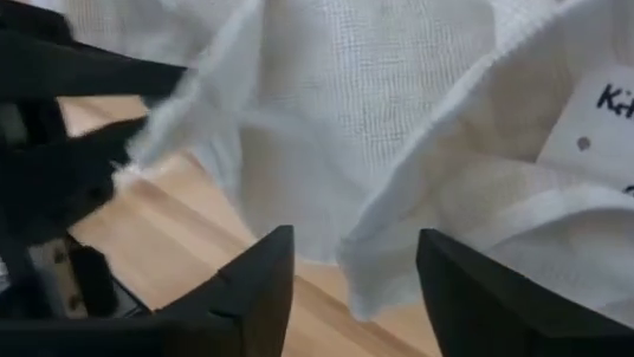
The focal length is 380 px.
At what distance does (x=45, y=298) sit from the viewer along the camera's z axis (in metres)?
0.147

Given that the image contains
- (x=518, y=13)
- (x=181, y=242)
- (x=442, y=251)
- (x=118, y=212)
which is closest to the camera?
(x=442, y=251)

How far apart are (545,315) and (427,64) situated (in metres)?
0.098

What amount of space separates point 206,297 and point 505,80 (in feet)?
0.350

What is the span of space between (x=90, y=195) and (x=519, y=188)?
15.0 cm

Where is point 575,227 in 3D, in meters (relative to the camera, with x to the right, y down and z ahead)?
(0.083, 0.016, 0.120)

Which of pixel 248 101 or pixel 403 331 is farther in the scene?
pixel 403 331

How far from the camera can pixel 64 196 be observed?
0.429 ft

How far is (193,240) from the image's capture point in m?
0.304

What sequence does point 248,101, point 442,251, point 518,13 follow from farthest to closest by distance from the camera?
point 248,101, point 518,13, point 442,251

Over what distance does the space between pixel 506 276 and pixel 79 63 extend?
131 mm

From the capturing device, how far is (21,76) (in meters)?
0.114

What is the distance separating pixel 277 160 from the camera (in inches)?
6.91

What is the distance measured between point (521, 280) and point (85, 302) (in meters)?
0.175

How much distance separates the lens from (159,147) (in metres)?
0.130

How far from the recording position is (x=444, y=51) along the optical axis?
0.429 ft

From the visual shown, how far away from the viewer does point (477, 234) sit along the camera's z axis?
0.439ft

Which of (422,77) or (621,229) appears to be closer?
(621,229)

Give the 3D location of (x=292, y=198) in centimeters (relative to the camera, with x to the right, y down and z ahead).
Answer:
(-1.2, 0.9, 18.4)

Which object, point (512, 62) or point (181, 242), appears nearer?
point (512, 62)

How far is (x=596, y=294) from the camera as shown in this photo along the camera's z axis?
126mm

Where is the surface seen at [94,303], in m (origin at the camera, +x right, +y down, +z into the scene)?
(-0.100, 0.056, 0.172)

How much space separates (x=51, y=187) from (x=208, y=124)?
56mm
